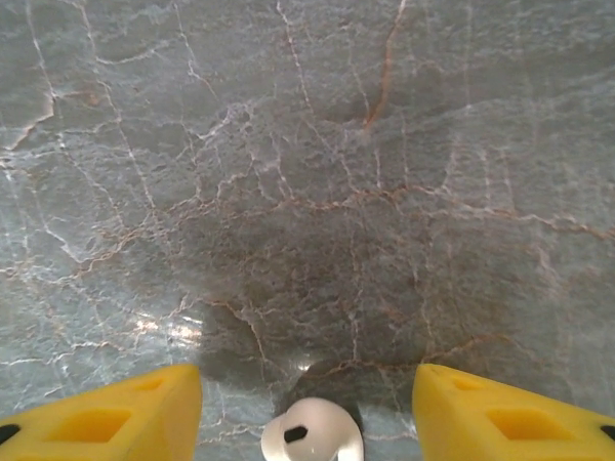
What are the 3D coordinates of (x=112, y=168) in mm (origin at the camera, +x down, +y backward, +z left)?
(-15, -97, 48)

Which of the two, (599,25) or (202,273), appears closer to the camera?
(599,25)

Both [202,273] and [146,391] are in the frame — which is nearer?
[146,391]

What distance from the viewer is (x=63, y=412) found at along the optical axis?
6.8cm

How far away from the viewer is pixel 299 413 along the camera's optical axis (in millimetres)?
91

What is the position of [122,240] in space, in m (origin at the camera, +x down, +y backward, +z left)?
(0.002, -0.101, 0.047)

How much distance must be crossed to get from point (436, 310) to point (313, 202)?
0.037 meters

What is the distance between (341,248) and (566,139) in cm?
5.1

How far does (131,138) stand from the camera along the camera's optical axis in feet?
0.311

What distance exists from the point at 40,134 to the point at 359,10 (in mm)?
82

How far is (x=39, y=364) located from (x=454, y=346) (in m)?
0.113

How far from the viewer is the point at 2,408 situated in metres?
0.118

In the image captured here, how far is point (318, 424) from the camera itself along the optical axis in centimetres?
8.8

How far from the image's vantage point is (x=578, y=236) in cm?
8.2

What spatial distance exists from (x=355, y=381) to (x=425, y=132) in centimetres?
6.0

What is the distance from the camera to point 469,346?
3.58 inches

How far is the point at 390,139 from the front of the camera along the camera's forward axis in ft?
0.279

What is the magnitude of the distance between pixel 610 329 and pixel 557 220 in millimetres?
27

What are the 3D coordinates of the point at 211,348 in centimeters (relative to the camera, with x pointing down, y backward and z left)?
(3.0, -10.2, 2.5)

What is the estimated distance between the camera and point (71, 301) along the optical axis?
10.7 cm
